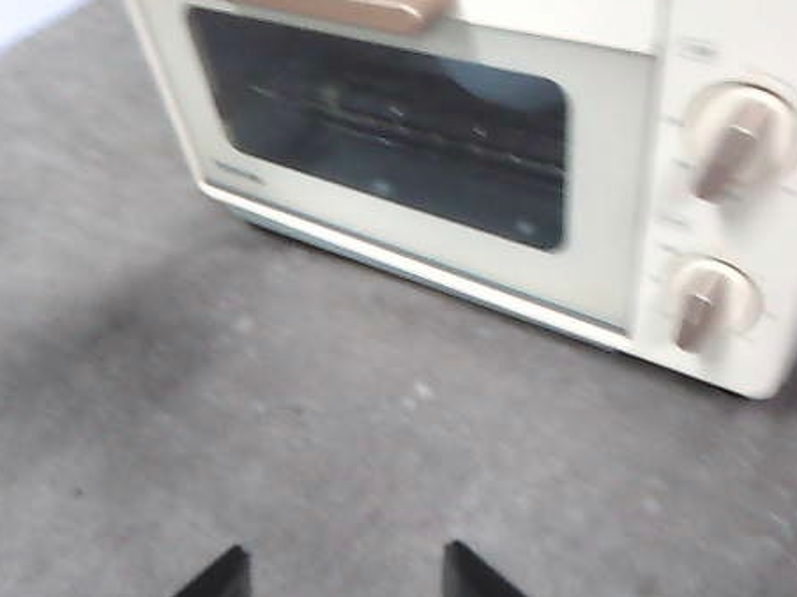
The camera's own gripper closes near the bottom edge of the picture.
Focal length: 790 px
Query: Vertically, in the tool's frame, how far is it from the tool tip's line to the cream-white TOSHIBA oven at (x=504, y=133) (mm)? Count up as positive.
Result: 46
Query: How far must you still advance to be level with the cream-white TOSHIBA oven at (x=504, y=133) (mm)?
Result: 260
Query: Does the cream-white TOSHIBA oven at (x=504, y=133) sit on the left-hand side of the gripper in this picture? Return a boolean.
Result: false
